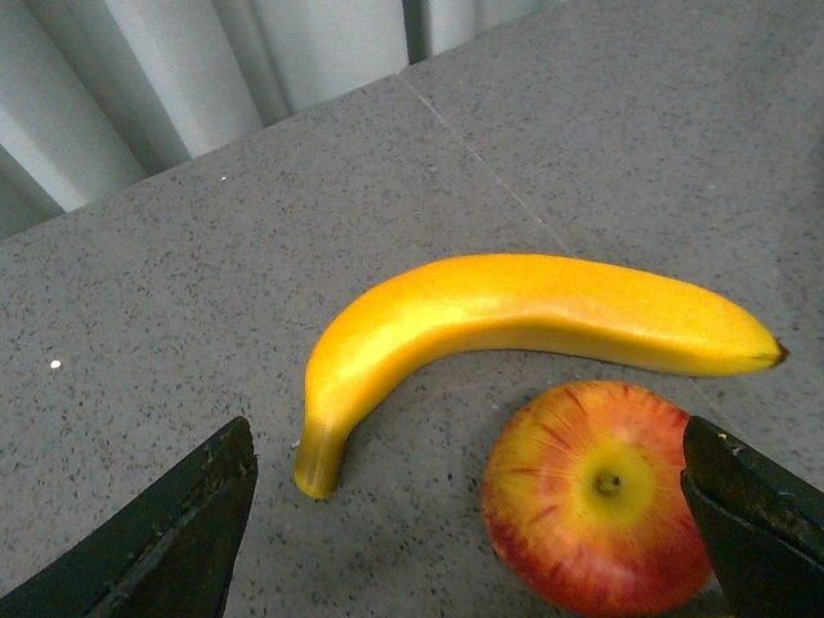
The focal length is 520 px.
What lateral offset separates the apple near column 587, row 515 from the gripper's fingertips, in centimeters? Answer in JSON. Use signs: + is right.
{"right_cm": 3.7}
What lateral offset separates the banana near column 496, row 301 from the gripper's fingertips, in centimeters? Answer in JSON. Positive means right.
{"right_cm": 2.4}
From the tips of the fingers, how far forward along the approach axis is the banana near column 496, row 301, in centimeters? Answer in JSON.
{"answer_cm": 9.8}
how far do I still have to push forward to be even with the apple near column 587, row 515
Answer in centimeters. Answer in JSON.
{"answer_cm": 1.1}
